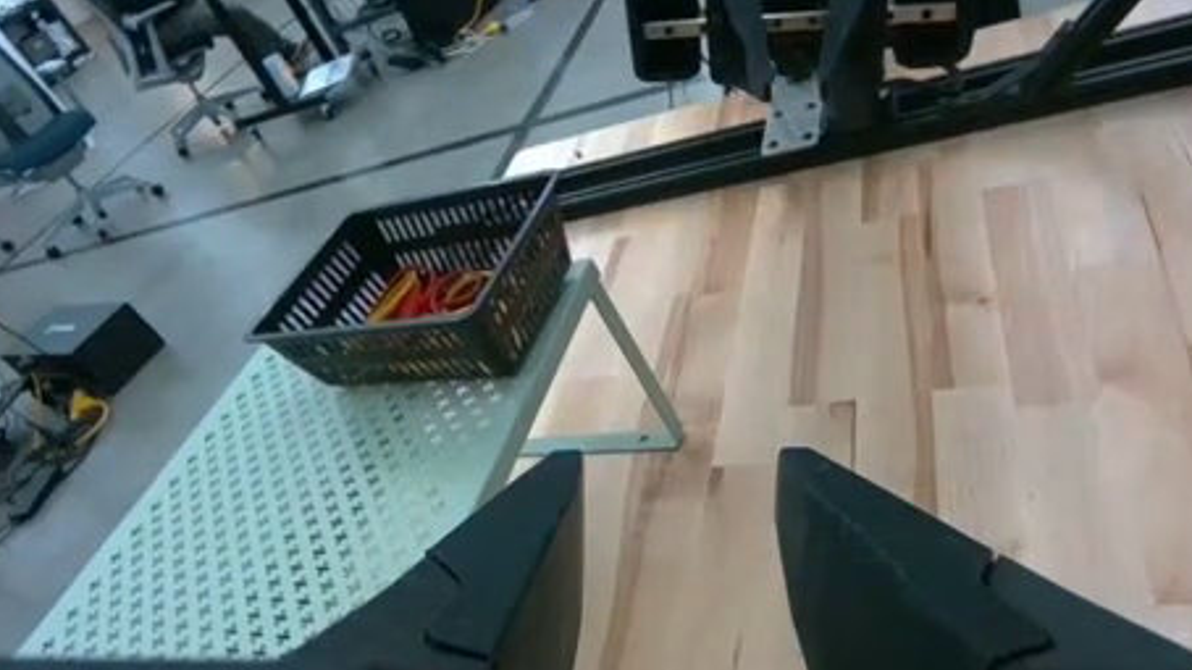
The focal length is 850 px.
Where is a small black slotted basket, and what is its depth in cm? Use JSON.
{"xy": [479, 229], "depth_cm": 48.1}
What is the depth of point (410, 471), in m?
0.391
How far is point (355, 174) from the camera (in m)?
3.880
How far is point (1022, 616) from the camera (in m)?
0.064
